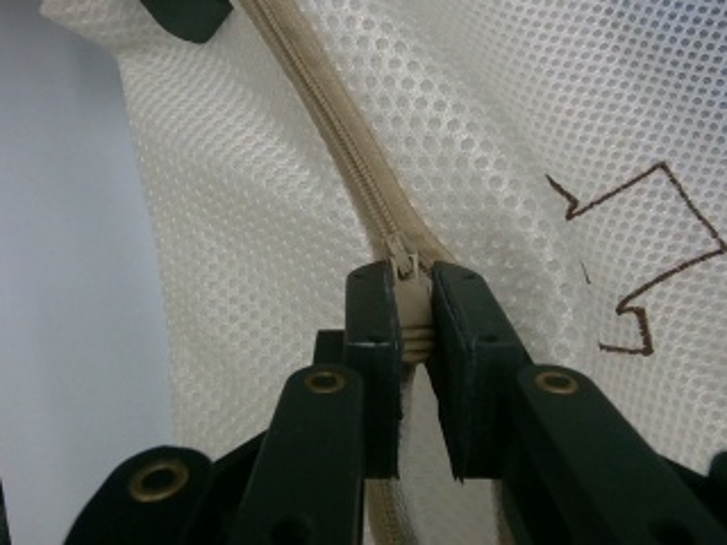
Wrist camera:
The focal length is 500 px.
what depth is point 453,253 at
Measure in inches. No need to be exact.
around 4in

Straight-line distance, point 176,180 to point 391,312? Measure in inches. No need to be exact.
around 3in

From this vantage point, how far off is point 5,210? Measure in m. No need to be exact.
around 0.17m

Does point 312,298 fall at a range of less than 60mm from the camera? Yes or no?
no

